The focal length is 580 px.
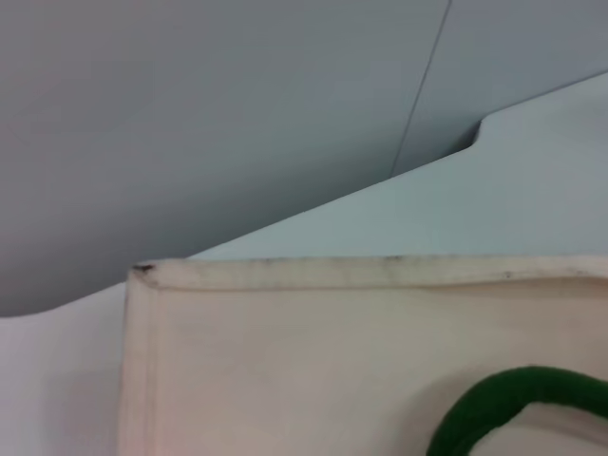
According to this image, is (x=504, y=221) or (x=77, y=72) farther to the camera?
(x=504, y=221)

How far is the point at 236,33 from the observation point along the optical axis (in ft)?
0.877

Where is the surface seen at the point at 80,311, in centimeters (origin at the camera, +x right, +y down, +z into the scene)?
(-9.6, 3.6, 25.6)

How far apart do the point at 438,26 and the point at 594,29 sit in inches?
7.04

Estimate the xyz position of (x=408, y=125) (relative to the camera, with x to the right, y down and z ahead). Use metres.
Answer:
(0.076, -0.072, 0.401)

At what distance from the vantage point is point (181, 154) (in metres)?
0.300

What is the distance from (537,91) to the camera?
46.7 centimetres

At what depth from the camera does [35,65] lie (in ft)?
0.736

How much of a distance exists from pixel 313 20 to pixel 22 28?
13.6 cm

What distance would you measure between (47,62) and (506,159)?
0.294 m

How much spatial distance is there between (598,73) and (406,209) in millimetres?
289

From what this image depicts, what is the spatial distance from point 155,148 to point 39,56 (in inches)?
2.96

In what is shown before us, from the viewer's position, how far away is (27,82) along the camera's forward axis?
0.745 ft

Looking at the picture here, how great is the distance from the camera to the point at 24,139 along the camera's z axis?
0.243 meters

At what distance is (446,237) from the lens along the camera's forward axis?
326mm

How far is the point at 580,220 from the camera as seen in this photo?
361 millimetres

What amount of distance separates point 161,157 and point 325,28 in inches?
4.16

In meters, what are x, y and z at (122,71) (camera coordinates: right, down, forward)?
(-0.074, -0.067, 0.247)

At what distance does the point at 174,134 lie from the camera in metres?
0.288

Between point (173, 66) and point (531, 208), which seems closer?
point (173, 66)
